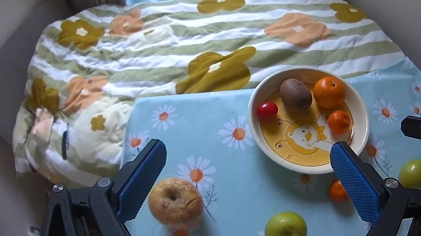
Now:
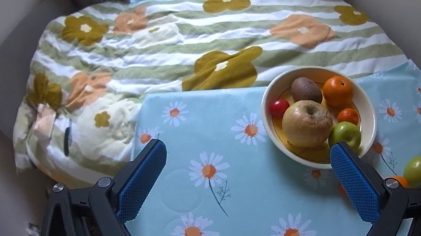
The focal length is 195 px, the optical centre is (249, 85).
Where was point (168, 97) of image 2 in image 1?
[158, 100]
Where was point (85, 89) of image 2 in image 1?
[82, 93]
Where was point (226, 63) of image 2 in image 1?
[219, 64]
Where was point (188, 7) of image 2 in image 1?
[182, 8]
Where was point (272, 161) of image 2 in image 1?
[260, 165]
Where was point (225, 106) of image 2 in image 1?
[213, 109]
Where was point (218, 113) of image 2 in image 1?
[206, 117]
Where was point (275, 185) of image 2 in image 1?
[262, 189]
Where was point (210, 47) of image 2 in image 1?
[204, 48]
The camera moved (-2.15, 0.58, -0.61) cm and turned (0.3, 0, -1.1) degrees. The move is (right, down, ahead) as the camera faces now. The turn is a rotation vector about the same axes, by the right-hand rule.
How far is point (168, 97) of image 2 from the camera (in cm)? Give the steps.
In image 1: (158, 100)
Lens distortion: too large to triangulate
Depth by eye ~ 36.1 cm
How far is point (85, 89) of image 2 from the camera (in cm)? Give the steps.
In image 1: (82, 93)
Lens distortion: too large to triangulate
Depth by eye ~ 60.6 cm
